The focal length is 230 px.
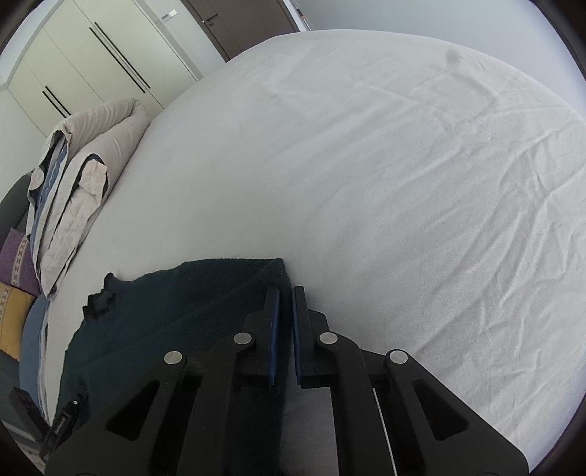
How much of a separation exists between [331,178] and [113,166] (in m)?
0.695

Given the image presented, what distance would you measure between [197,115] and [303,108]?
1.114 feet

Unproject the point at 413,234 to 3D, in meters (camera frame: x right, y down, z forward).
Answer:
(0.071, 0.000, 0.116)

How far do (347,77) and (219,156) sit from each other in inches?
7.86

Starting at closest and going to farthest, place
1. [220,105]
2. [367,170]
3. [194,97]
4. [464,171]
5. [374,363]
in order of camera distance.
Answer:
[374,363]
[464,171]
[367,170]
[220,105]
[194,97]

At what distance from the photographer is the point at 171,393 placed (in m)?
0.049

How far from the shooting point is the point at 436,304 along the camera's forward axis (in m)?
0.093

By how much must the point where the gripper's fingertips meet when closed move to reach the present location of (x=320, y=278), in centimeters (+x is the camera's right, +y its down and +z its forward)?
(1.8, -1.1, 0.4)

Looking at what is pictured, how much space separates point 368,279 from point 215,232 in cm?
13.9

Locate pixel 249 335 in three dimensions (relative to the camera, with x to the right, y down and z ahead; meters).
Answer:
(-0.015, 0.039, 0.081)

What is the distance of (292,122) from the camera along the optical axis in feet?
0.766

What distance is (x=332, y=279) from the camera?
129 millimetres

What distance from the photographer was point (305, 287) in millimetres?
135

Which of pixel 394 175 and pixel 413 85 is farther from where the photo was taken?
pixel 413 85

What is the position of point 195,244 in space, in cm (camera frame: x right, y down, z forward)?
(-8.9, 0.9, 20.4)

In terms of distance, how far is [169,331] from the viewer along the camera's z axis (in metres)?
0.148

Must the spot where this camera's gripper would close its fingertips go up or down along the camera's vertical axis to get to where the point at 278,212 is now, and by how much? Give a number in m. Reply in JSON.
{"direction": "up", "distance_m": 0.054}

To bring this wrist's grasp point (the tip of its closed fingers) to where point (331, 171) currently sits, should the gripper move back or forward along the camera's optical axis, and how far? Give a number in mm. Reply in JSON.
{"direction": "forward", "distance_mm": 40}

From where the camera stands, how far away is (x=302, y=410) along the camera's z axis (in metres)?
0.096

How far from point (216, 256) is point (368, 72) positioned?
0.914 feet

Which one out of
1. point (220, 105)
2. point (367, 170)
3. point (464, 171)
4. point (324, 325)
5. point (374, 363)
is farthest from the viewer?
point (220, 105)

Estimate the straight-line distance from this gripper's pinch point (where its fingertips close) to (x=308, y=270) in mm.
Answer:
21

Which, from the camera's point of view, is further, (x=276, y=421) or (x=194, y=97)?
(x=194, y=97)

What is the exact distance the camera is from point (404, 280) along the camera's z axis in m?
0.108

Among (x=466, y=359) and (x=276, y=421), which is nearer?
(x=466, y=359)

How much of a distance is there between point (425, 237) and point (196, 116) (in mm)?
534

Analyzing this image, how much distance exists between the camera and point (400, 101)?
0.170 metres
